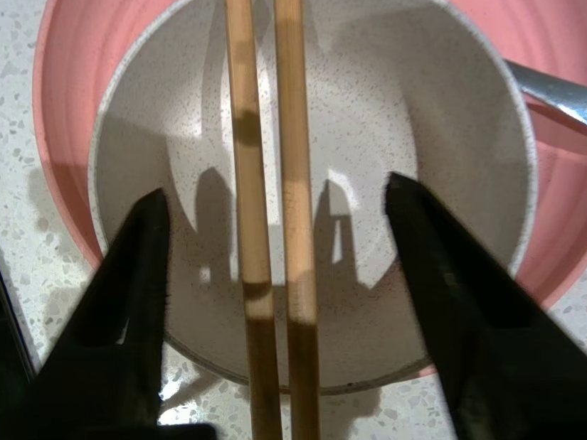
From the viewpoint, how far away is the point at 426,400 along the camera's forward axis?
158 millimetres

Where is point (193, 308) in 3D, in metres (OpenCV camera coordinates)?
(-0.033, 0.029, 0.146)

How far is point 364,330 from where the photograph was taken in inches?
5.88

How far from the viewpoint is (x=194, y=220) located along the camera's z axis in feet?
0.534

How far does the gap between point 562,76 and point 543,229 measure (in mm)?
54

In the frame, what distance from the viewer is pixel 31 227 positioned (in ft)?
0.545

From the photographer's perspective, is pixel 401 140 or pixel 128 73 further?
pixel 401 140

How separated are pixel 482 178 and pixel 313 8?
0.071 m

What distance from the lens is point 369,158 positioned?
0.171 metres

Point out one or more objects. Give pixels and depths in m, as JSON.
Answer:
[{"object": "smaller plain white bowl", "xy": [393, 141], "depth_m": 0.170}, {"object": "flat round pink plate", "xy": [585, 27], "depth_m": 0.165}]

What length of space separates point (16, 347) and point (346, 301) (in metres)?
0.121

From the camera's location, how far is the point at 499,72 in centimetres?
12.4

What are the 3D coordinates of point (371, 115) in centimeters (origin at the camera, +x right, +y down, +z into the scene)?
(2.7, -3.7, 17.0)

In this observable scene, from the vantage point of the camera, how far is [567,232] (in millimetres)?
156

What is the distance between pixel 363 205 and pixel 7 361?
0.142 m

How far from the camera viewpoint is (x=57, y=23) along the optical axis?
0.151m

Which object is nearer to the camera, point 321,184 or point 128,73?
point 128,73
